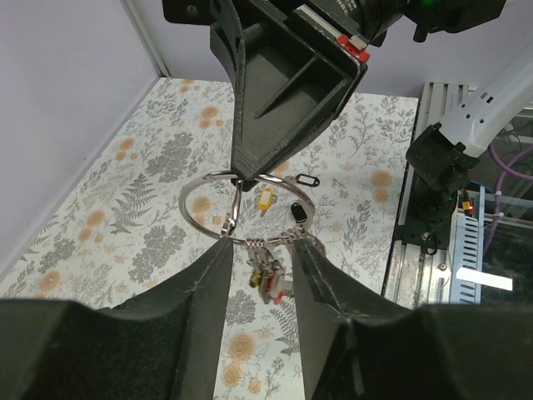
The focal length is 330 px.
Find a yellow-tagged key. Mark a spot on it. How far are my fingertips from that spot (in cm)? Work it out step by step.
Where the fingertips would meet: at (260, 245), depth ≈ 14.9 cm
Yellow-tagged key: at (267, 193), depth ≈ 63.4 cm
Forward = object depth - fingertip depth = 63.4 - 14.9 = 48.5 cm
Right of the fingertips ≈ 0.2 cm
Down from the fingertips ≈ -3.9 cm
Total distance = √(forward² + right² + down²) = √(48.5² + 0.2² + (-3.9)²) = 48.7 cm
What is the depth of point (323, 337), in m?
0.073
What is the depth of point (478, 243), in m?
0.512
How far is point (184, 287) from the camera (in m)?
0.086
